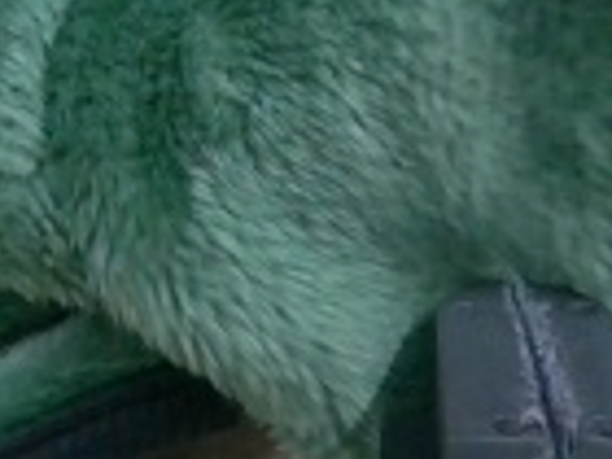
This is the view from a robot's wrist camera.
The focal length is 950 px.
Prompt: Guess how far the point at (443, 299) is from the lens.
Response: about 10.1 centimeters

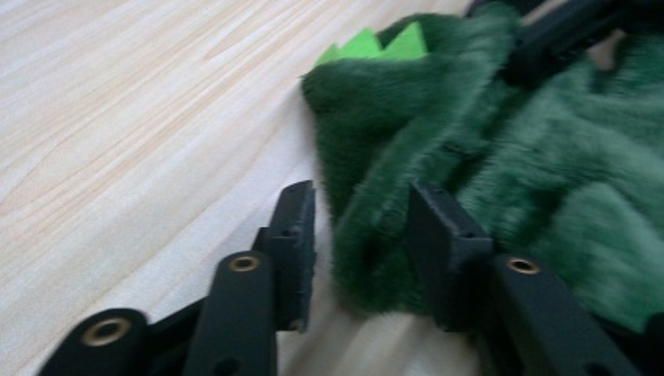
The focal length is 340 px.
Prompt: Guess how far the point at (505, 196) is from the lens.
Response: about 9.8 centimeters

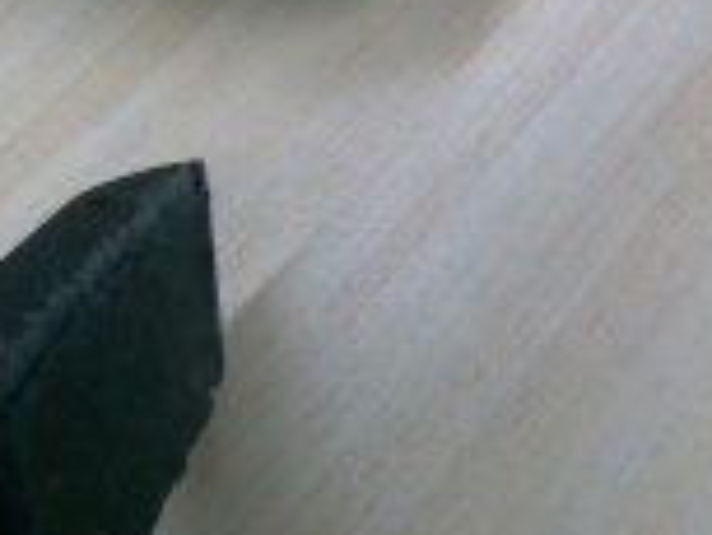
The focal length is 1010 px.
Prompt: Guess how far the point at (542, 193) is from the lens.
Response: about 11.0 centimeters

